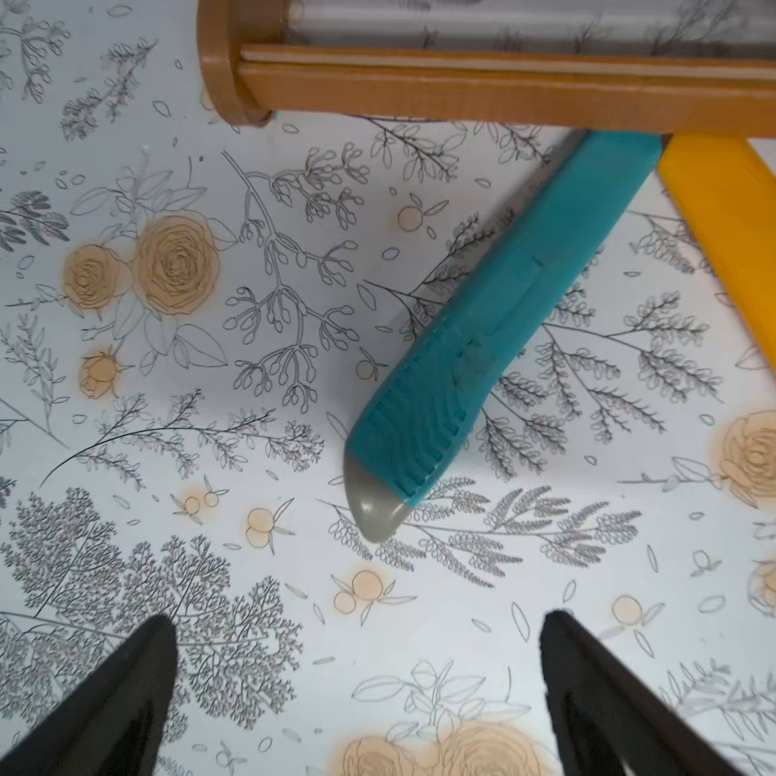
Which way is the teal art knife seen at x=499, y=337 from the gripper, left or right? right
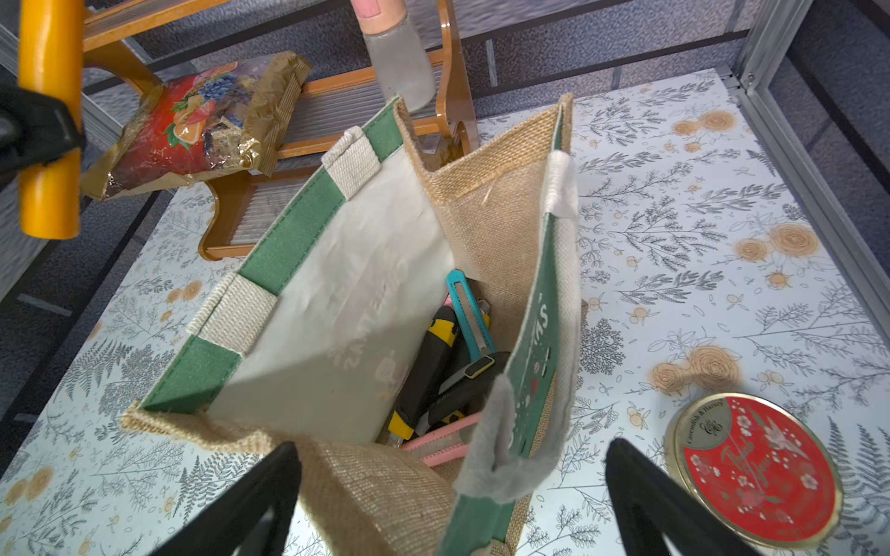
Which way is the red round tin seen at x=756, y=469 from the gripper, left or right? right
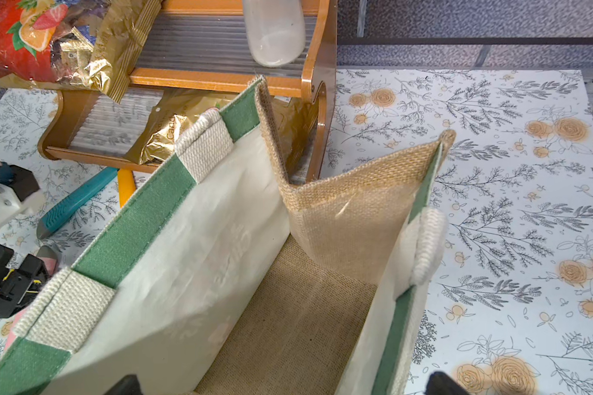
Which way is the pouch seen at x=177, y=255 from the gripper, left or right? left
